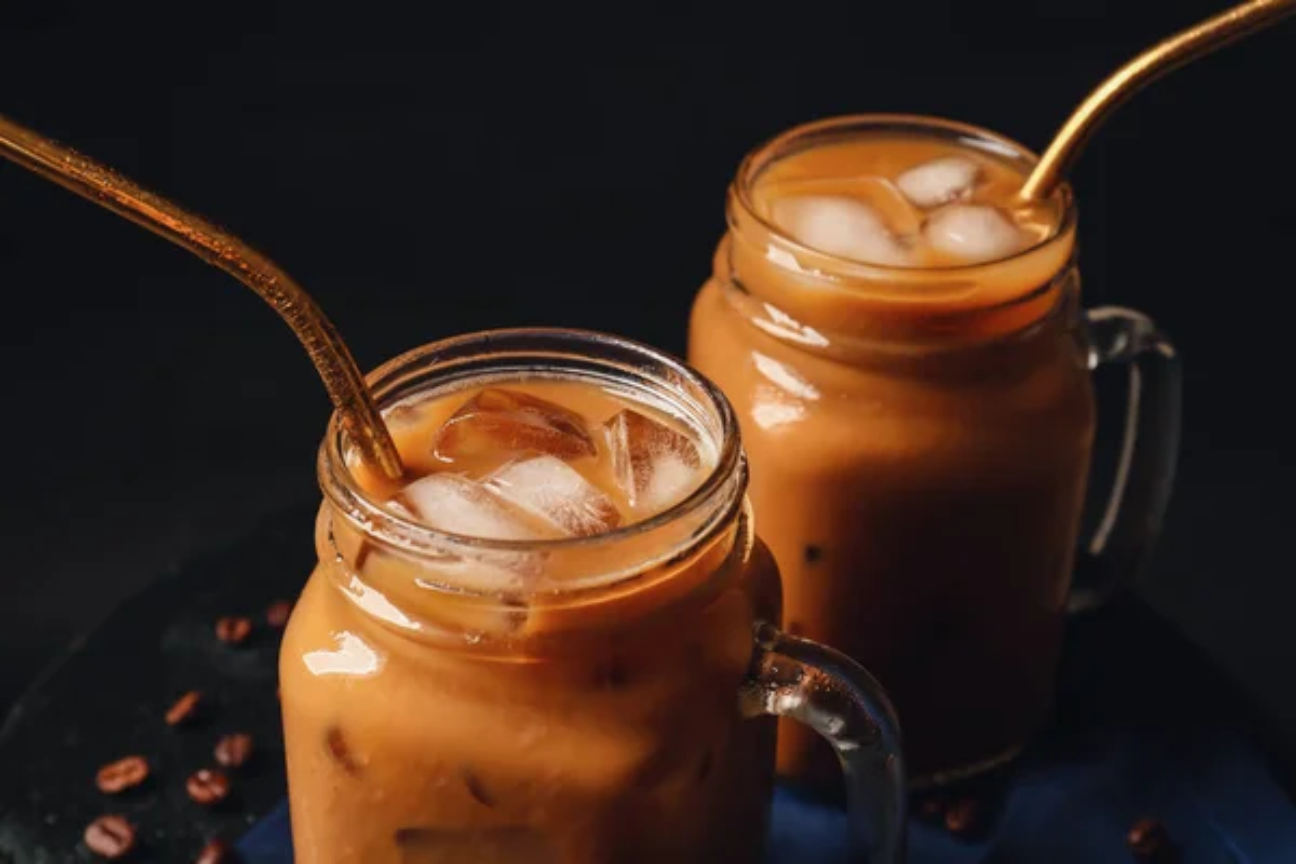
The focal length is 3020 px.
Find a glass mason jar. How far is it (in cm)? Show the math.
Position in the image: (936, 459)
Endpoints: (839, 122), (1014, 750)
Size in the image = sqrt((1014 - 839)^2 + (750 - 122)^2) = 652 px
Physical size ≈ 12.1 cm
Depth = focal length * physical size / size in the image = 3020 * 12.1 / 652 = 56.0 cm
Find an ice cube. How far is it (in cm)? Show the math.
Position in the image: (513, 428)
Endpoints: (441, 428), (588, 430)
Size in the image = sqrt((588 - 441)^2 + (430 - 428)^2) = 147 px
Physical size ≈ 2.5 cm
Depth = focal length * physical size / size in the image = 3020 * 2.5 / 147 = 51.4 cm
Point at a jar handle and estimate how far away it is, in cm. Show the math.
Position in the image: (1135, 459)
Endpoints: (1117, 595), (1145, 316)
Size in the image = sqrt((1145 - 1117)^2 + (595 - 316)^2) = 280 px
Physical size ≈ 6.0 cm
Depth = focal length * physical size / size in the image = 3020 * 6.0 / 280 = 64.7 cm
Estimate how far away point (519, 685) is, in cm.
47.7
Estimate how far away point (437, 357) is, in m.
0.52
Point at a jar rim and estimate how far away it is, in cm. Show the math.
Position in the image: (538, 366)
Endpoints: (322, 448), (733, 413)
Size in the image = sqrt((733 - 322)^2 + (448 - 413)^2) = 412 px
Physical size ≈ 7.1 cm
Depth = focal length * physical size / size in the image = 3020 * 7.1 / 412 = 52.0 cm
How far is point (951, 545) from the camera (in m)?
0.56
